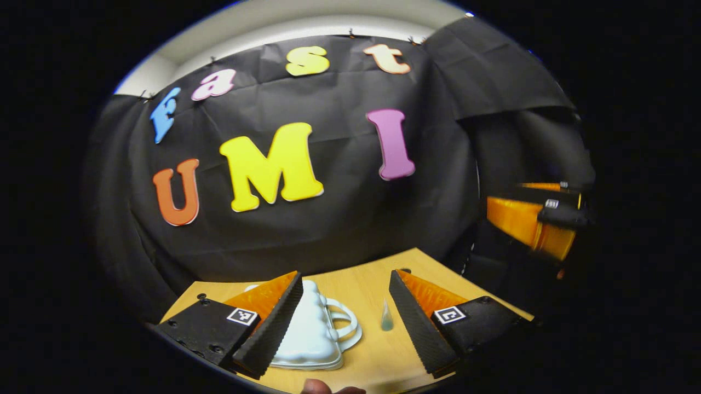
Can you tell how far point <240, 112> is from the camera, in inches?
16 inches
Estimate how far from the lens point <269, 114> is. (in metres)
0.44 metres
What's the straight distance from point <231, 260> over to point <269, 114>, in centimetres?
59 centimetres
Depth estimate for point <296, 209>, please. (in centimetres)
51 centimetres
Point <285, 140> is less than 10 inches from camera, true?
No
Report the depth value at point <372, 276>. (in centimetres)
52 centimetres
